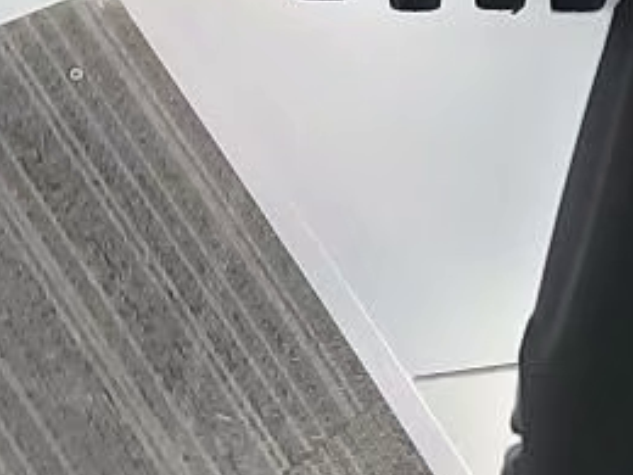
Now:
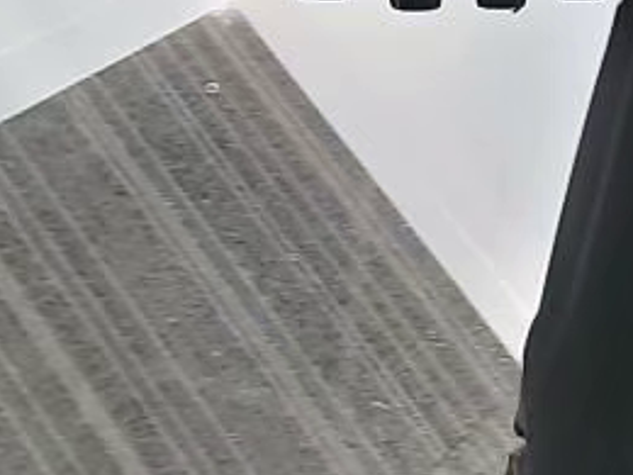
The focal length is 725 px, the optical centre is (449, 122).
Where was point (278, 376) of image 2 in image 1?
[116, 382]
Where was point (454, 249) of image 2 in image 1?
[314, 264]
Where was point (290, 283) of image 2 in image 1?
[141, 286]
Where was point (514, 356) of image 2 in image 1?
[369, 374]
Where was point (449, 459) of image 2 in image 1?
out of view
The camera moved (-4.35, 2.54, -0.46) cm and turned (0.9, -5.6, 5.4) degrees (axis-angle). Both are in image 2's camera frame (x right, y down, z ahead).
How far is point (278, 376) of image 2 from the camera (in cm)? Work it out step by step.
Same point in image 1: (116, 382)
Lens distortion: small
Without the rotation = (116, 382) rotated by (-0.9, 5.6, -5.4) degrees = (222, 411)
Disparity in x = 222 - 278 = -56 px
Pixels from centre = 222 - 449 = -227 px
Depth = (focal length * move right - pixels from centre * move ahead) / disparity = (725 * (-4.35) - (-227) * (-0.46)) / (-56) = (-3153.75 - 104.42) / (-56) = -3258.17 / (-56) = 58.2 cm
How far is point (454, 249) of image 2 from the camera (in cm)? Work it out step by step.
Same point in image 1: (314, 264)
Lens distortion: small
Without the rotation = (314, 264) rotated by (-0.9, 5.6, -5.4) degrees = (400, 283)
Disparity in x = 400 - 454 = -54 px
Pixels from centre = 400 - 449 = -49 px
Depth = (focal length * move right - pixels from centre * move ahead) / disparity = (725 * (-4.35) - (-49) * (-0.46)) / (-54) = (-3153.75 - 22.54) / (-54) = -3176.29 / (-54) = 58.8 cm
